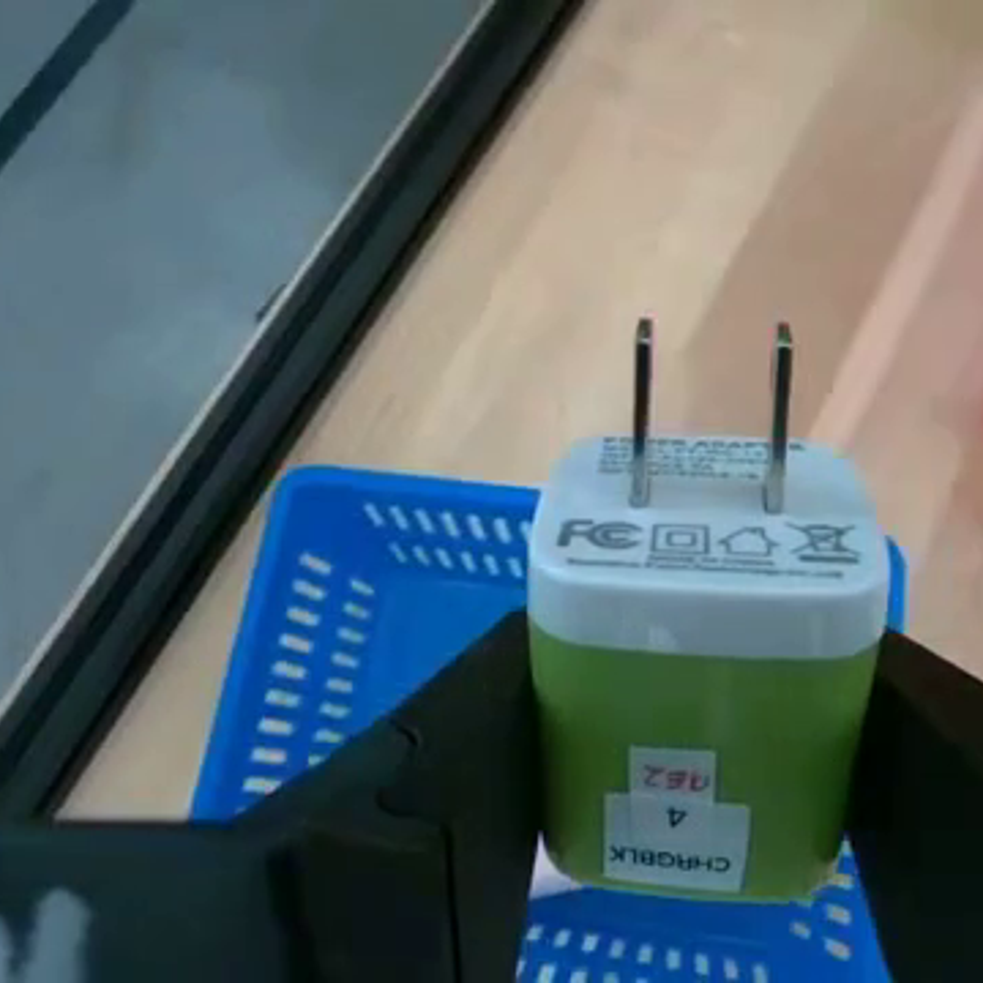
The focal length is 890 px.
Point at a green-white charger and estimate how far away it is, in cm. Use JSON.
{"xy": [708, 547], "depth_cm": 7.9}
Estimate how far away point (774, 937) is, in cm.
22.3
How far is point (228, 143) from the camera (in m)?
1.423
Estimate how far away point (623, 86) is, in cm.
32.3
